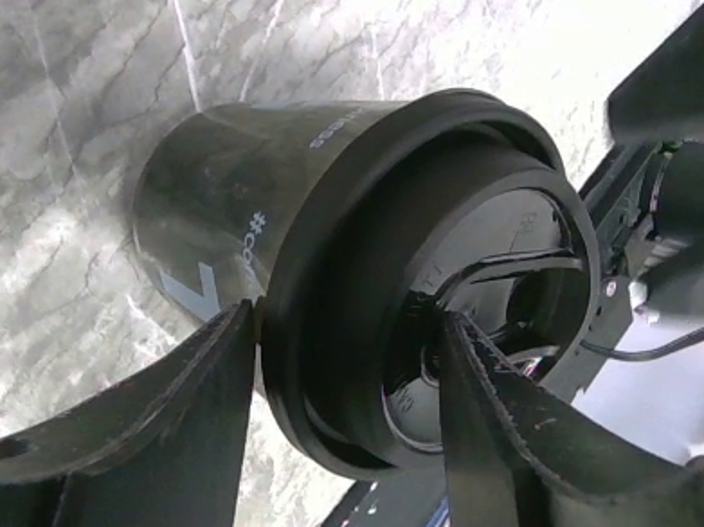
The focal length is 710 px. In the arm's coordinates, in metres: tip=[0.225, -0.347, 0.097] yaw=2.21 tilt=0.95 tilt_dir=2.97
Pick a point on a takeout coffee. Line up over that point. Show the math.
Takeout coffee: pixel (341, 220)
Spot straight below the gripper: (345, 325)
Error right in the image ≈ -0.010 m
Error up in the image ≈ 0.026 m
Image right, in the arm's axes = (cos(yaw), sin(yaw)) = (cos(2.21), sin(2.21)) = (-0.597, 0.803)
Image up, in the arm's axes = (-sin(yaw), cos(yaw)) = (-0.803, -0.597)
Move = error right × image right + error up × image up = -0.010 × (-0.597, 0.803) + 0.026 × (-0.803, -0.597) = (-0.015, -0.024) m
Goal = tip + move = (0.225, -0.347) + (-0.015, -0.024) = (0.210, -0.371) m
Distance to move = √((-0.015)² + (-0.024)²) = 0.028 m
Lined up before moving (within 0.02 m)? 0.028 ≥ 0.02, so no
